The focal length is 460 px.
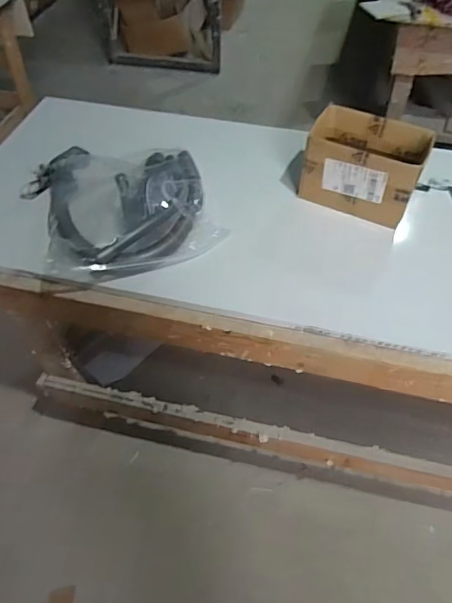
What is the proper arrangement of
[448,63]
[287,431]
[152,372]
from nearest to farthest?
[287,431] → [152,372] → [448,63]

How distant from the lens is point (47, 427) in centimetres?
151.9

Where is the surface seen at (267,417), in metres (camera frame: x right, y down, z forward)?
(0.145, 0.408, 1.608)

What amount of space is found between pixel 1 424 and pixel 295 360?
1142 mm

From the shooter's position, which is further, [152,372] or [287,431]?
[152,372]

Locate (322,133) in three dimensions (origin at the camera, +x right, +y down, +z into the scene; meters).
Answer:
(0.204, -0.358, 0.972)

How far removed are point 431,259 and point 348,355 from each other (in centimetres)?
31.1

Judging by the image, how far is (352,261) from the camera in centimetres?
97.5

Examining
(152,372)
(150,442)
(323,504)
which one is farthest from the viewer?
(152,372)

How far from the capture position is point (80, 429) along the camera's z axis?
1.51 m

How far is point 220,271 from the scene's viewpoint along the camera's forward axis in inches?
37.10

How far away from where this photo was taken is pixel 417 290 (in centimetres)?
97.3

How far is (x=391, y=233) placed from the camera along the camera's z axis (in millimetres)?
981

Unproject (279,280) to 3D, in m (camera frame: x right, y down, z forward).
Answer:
(0.113, -0.044, 0.967)

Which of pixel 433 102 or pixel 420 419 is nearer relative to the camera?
pixel 420 419

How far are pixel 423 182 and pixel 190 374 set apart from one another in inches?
38.37

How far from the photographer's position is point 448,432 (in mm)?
1547

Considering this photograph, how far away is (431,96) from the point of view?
2.33 meters

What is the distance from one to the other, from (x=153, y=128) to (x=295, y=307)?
0.62 metres

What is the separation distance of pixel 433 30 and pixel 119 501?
80.68 inches

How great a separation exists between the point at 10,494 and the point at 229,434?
0.81 m

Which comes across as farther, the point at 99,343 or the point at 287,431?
the point at 99,343

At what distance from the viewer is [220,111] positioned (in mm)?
2620
